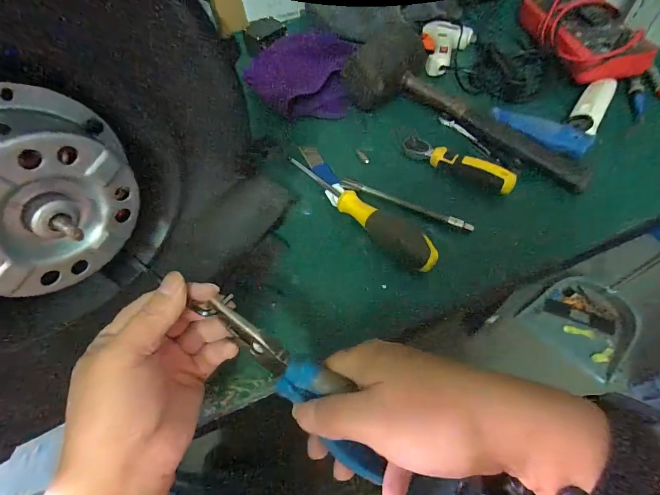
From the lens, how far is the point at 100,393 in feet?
0.579

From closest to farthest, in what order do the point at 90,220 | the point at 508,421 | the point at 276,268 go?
the point at 508,421 < the point at 90,220 < the point at 276,268

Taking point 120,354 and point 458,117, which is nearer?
point 120,354

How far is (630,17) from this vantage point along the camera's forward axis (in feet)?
3.537

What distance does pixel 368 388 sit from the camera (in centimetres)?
17.2

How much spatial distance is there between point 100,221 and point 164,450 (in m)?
0.135

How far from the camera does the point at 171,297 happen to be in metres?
0.205

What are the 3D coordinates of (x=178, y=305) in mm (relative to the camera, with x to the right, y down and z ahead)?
(-91, 35, 208)

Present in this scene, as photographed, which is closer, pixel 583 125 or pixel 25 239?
pixel 25 239

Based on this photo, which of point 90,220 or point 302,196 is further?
point 302,196

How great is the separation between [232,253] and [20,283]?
0.500 feet

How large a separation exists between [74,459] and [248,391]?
12.4 centimetres

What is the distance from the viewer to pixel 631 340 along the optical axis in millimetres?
997

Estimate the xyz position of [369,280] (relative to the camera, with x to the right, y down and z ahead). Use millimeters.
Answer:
(36, 31, 319)

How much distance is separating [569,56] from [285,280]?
1.424 ft

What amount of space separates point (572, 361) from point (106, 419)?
1221mm

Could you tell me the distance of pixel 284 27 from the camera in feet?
1.614

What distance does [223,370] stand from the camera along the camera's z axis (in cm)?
28.6

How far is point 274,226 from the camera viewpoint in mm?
339

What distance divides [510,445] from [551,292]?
1208 millimetres

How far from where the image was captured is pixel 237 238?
1.049ft

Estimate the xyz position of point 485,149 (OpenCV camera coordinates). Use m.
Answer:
(0.177, -0.112, 0.394)

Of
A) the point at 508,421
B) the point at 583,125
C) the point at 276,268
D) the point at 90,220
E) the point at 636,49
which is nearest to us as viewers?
the point at 508,421
